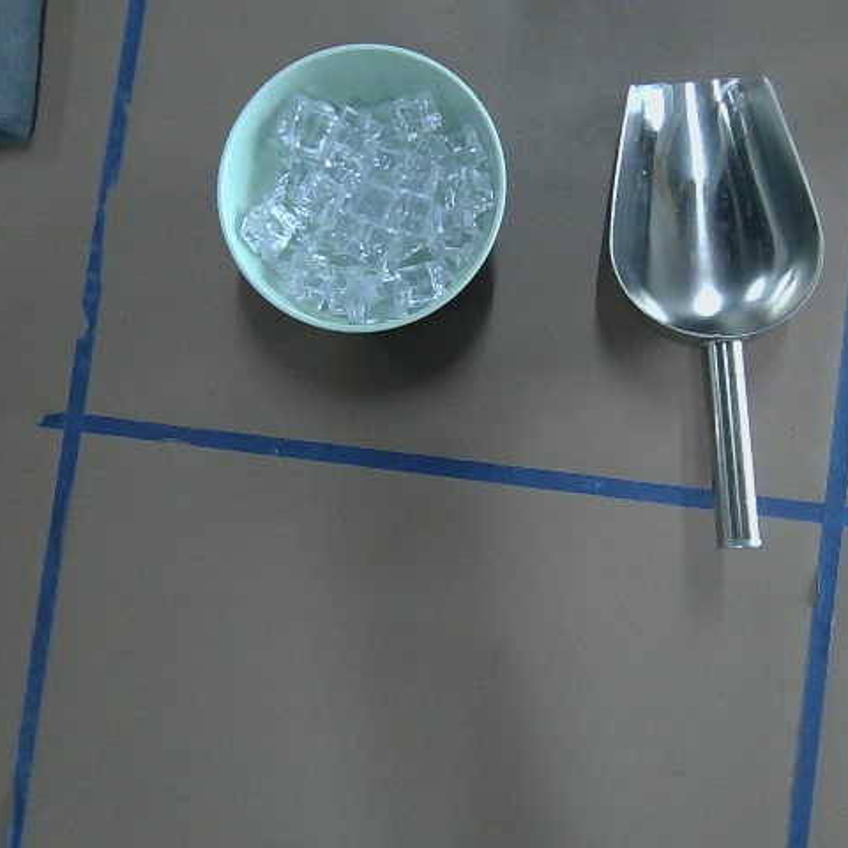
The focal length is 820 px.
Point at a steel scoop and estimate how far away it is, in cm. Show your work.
Position in the image: (714, 221)
Edge pixels: (716, 80), (716, 513)
Apparent size = 513 - 80 = 433 px
True size ≈ 21.9 cm
Distance = focal length · true size / apparent size = 820 · 21.9 / 433 = 41.5 cm
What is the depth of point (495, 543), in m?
0.422
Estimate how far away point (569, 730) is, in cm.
41.4
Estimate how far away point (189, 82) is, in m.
0.446
